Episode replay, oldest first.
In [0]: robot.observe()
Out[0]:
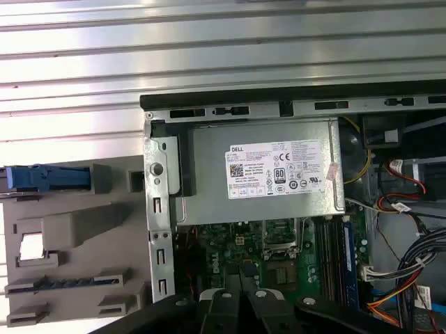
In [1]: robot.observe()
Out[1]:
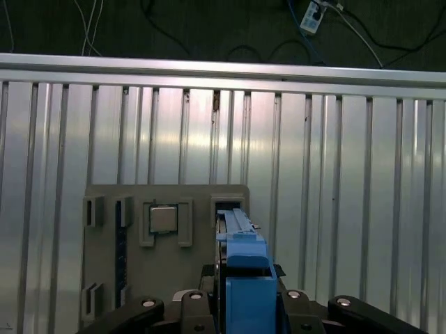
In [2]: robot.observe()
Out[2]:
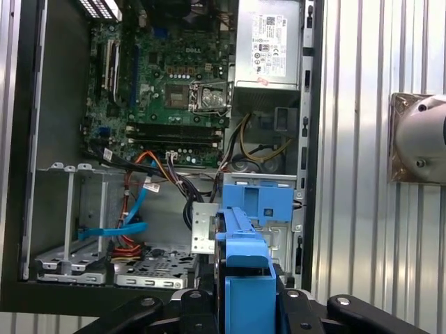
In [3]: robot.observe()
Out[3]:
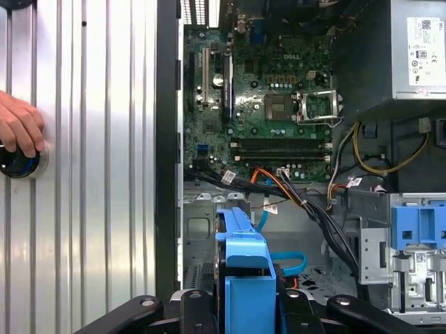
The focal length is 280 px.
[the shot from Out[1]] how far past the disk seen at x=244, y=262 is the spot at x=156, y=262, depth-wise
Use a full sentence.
The depth of the spot at x=156, y=262 minus the depth of the disk seen at x=244, y=262 comes out to 227 millimetres.
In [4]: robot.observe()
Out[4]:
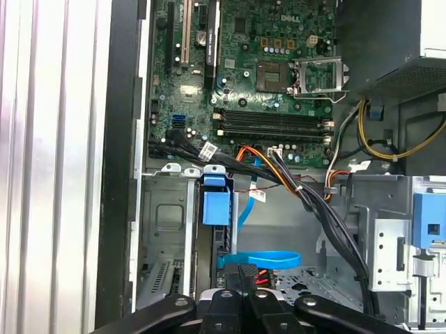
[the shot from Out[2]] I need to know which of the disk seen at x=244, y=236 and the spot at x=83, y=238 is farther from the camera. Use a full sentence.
For the disk seen at x=244, y=236 versus the spot at x=83, y=238, the deeper object is the spot at x=83, y=238.
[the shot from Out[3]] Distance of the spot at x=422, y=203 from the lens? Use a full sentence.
The camera's distance to the spot at x=422, y=203 comes out to 299 millimetres.
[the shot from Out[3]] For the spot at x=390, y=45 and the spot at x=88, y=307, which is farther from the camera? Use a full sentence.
From the camera's viewpoint, the farther of the spot at x=390, y=45 and the spot at x=88, y=307 is the spot at x=88, y=307.
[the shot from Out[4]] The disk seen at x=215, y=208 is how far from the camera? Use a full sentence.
Relative to the camera, the disk seen at x=215, y=208 sits at a depth of 221 millimetres.
